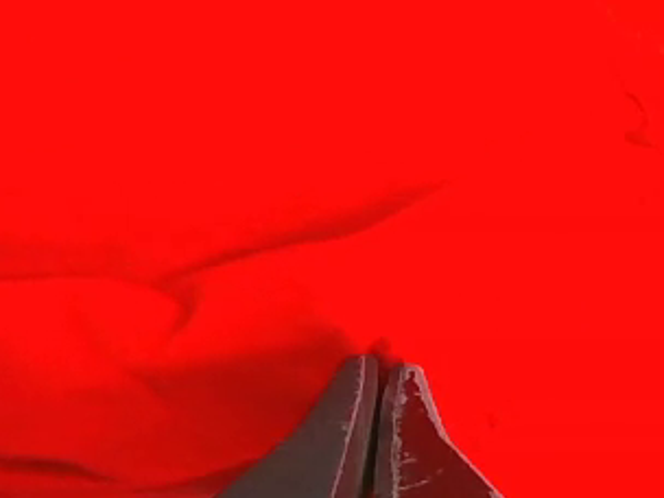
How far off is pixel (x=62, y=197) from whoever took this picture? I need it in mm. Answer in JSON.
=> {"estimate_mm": 159}
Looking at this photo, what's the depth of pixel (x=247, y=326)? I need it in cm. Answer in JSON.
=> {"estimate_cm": 16.6}
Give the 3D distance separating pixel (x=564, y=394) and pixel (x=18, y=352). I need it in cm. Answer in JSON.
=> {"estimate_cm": 12.5}
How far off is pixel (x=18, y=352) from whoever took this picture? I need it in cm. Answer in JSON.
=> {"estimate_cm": 15.3}
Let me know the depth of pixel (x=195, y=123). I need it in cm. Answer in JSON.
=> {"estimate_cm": 16.7}
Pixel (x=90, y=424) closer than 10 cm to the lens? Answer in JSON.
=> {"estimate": false}
